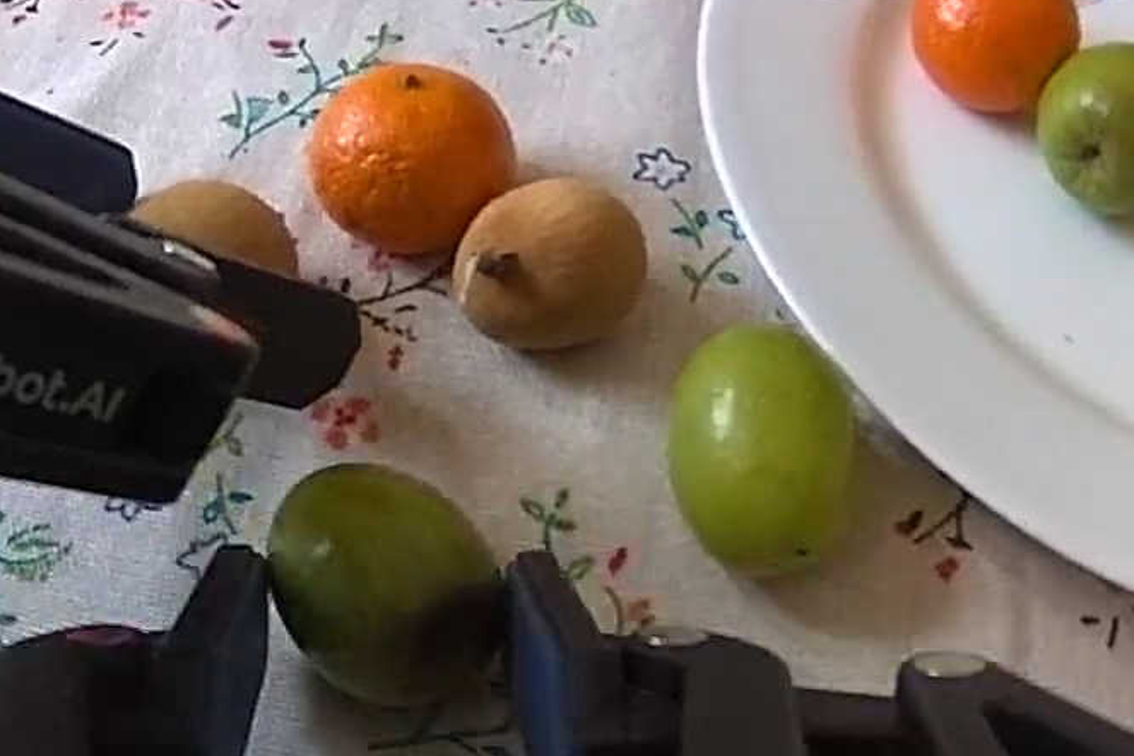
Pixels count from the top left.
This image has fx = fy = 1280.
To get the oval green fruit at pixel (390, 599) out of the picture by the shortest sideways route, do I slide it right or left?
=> left
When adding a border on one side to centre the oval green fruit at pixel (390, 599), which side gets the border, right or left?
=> left
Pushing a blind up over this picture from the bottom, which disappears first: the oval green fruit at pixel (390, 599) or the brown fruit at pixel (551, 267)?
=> the oval green fruit
